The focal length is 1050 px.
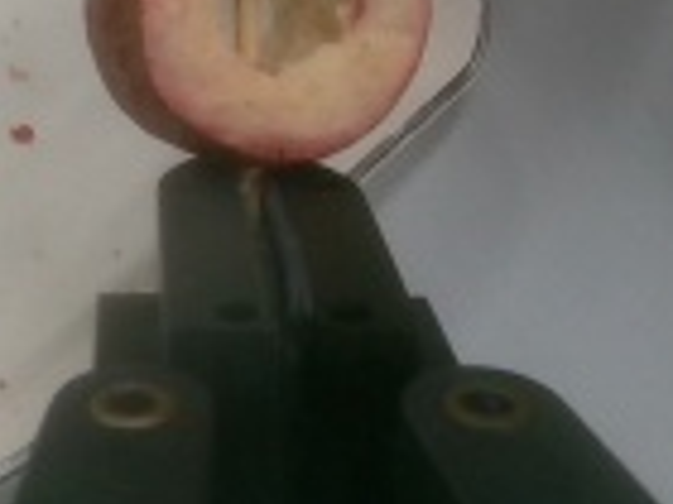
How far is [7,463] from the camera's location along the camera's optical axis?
0.122 meters

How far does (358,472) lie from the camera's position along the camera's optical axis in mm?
80

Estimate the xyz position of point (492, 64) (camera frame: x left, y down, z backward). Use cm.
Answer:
(-2.9, -3.7, -21.0)

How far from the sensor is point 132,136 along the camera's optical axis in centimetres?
15.6

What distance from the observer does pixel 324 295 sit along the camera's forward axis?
0.084 metres

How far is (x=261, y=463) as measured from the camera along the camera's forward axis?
0.078 metres

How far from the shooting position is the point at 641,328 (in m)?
0.197

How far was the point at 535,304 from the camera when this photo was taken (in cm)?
18.7

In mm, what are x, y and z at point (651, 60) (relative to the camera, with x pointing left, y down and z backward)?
(-66, -42, -237)

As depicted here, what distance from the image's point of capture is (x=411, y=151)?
188 millimetres

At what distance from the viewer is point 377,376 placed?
80mm
